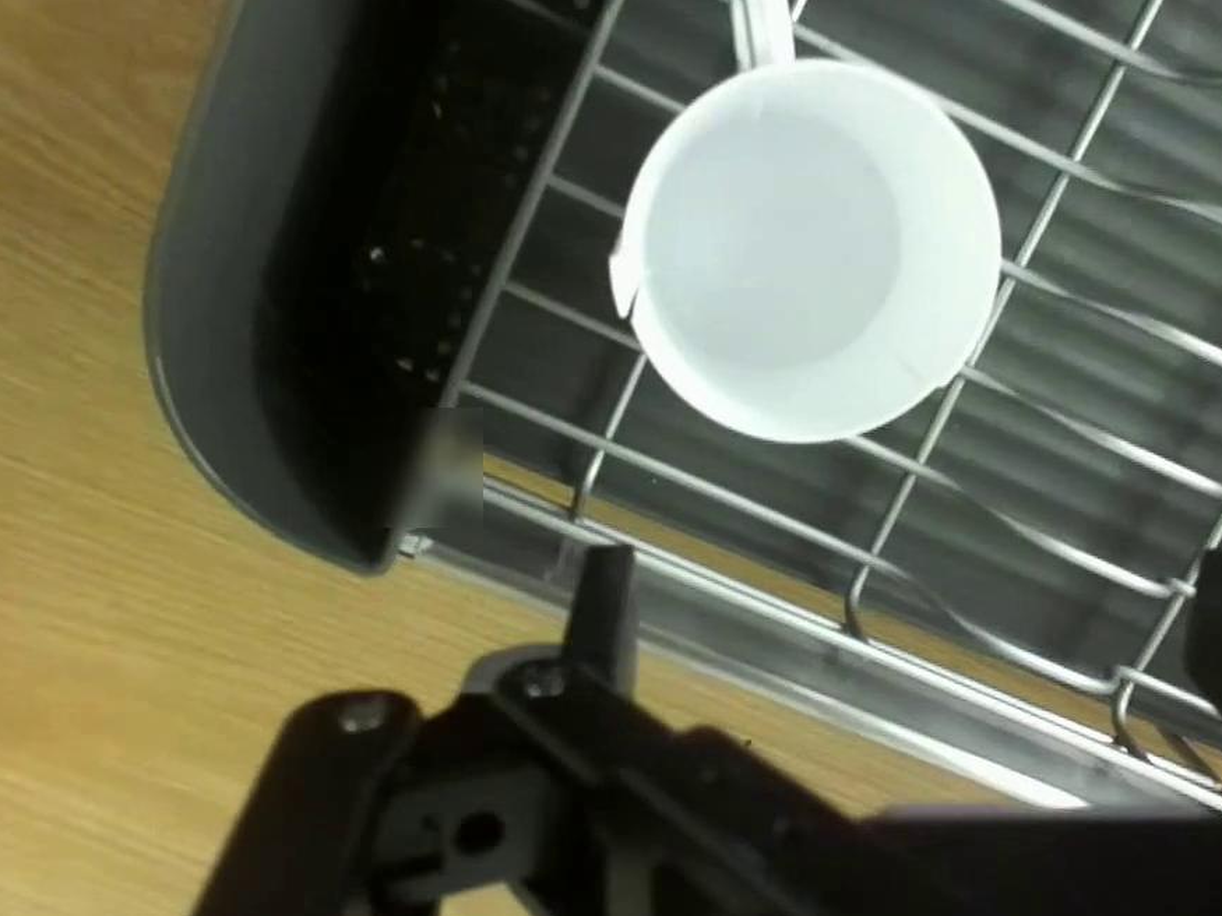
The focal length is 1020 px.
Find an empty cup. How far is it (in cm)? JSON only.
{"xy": [813, 253], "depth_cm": 26.3}
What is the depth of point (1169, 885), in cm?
8.7
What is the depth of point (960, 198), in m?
0.20
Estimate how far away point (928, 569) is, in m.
0.32
